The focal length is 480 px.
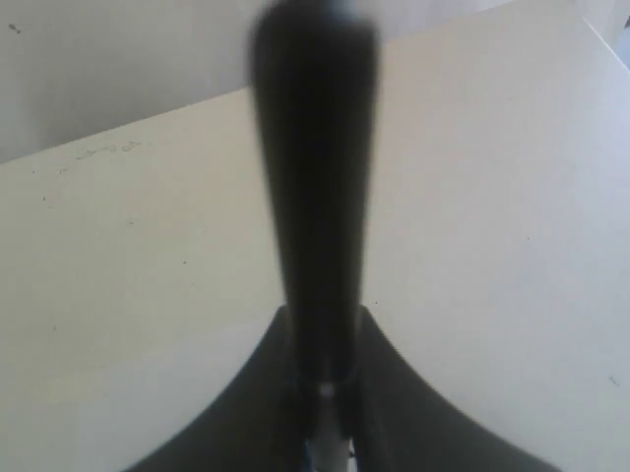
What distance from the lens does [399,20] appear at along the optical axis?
0.542 metres

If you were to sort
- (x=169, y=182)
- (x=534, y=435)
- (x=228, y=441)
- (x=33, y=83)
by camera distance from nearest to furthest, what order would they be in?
(x=228, y=441), (x=534, y=435), (x=169, y=182), (x=33, y=83)

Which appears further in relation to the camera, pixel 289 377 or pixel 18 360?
pixel 18 360

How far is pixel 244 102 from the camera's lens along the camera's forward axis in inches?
18.87

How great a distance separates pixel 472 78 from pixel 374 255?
0.186m

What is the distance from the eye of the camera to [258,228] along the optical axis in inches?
15.46

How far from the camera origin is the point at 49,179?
49.3 cm

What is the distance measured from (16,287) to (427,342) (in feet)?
1.153

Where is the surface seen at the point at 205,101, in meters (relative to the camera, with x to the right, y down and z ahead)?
(-0.111, -0.116, 0.497)

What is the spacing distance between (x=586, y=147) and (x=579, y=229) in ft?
0.229

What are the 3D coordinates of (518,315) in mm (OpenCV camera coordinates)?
(127, 62, 304)

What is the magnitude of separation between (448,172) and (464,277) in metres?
0.089

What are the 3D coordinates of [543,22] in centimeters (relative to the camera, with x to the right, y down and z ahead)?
(20.3, -17.1, 43.3)

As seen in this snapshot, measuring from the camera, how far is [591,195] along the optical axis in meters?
0.335

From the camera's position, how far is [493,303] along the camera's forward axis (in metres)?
0.312

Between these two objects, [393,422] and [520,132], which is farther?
[520,132]

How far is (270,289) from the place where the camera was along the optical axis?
35.9 cm

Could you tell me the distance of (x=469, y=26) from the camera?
17.92 inches

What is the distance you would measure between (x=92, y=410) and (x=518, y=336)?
291mm

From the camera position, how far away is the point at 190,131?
1.569ft

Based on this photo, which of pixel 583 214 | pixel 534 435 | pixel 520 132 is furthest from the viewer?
pixel 520 132

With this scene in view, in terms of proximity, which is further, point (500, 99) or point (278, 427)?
point (500, 99)

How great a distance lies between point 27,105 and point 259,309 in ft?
1.360
